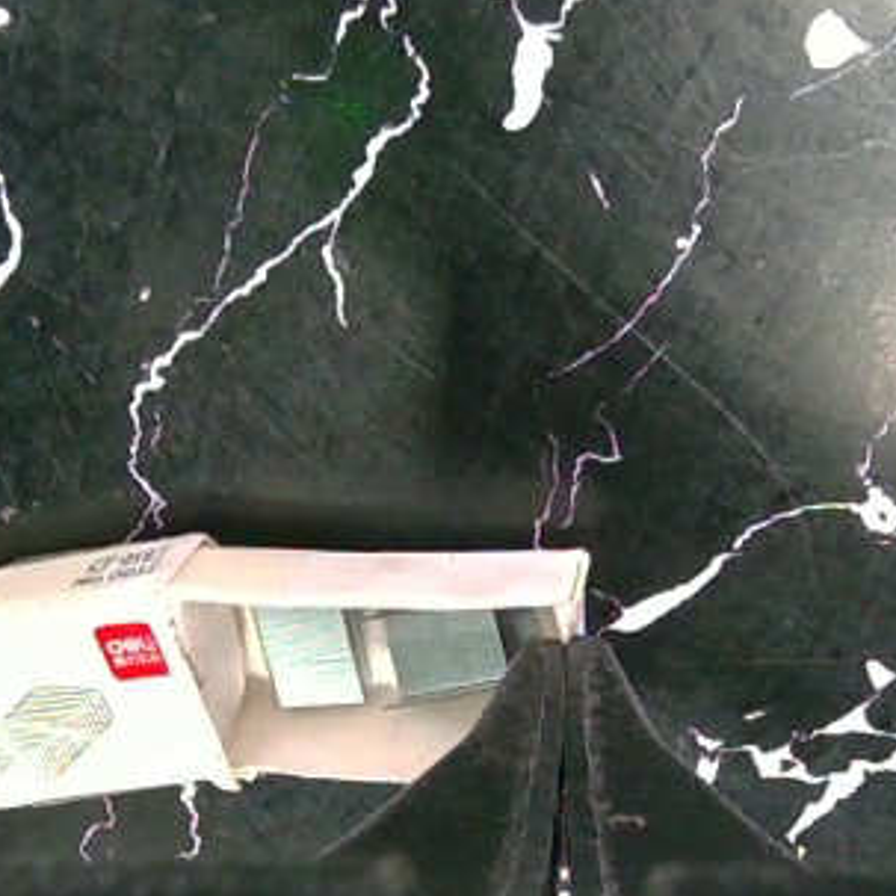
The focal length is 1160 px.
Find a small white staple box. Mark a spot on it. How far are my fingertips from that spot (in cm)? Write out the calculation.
Where the fingertips would meet: at (566, 671), depth ~ 14.9 cm
Small white staple box: at (99, 669), depth ~ 14.7 cm
Forward = object depth - fingertip depth = 14.7 - 14.9 = -0.2 cm
Right of the fingertips ~ -5.9 cm
Down from the fingertips ~ 0.0 cm
Straight-line distance = sqrt(forward**2 + right**2 + down**2) = sqrt((-0.2)**2 + (-5.9)**2 + 0.0**2) = 5.9 cm
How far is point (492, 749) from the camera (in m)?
0.106
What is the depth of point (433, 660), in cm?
15.9
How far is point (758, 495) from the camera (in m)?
0.150
